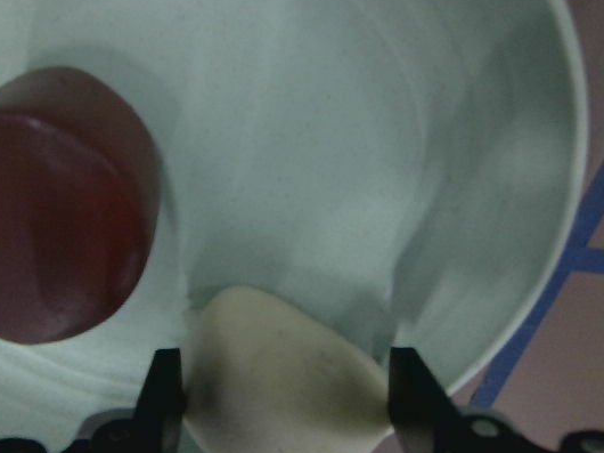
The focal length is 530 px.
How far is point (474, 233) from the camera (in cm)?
15.2
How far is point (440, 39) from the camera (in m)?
0.13
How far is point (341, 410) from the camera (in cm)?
13.7
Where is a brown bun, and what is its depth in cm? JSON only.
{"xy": [47, 219], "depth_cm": 10.8}
